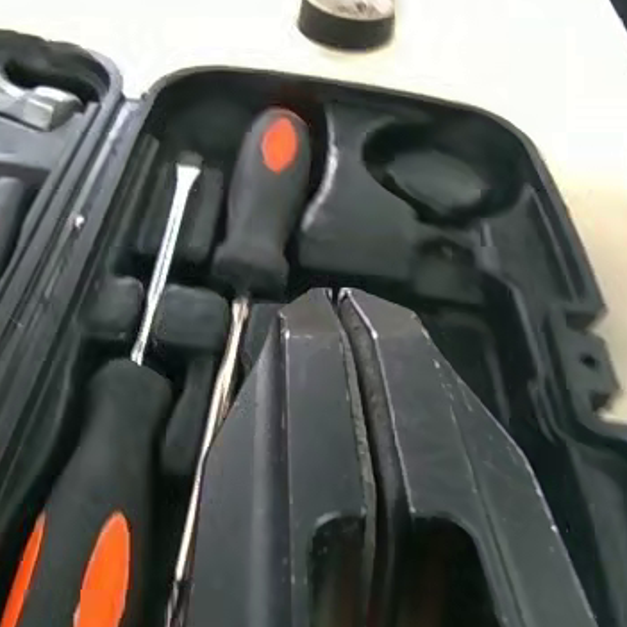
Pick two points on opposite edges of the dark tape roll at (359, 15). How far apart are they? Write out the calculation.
Physical span: about 4.8 cm
Edge pixels: (300, 9), (393, 19)
Span in pixels = sqrt((393 - 300)^2 + (19 - 9)^2) = 94 px
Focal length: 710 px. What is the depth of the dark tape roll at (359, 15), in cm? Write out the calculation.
Depth = focal length * physical span / span in pixels = 710 * 4.8 / 94 = 36.3 cm
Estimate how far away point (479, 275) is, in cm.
21.4
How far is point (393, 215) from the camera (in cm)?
22.3
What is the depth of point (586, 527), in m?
0.153
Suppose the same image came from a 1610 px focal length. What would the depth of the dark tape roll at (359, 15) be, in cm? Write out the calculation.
Depth = focal length * physical span / span in pixels = 1610 * 4.8 / 94 = 82.2 cm
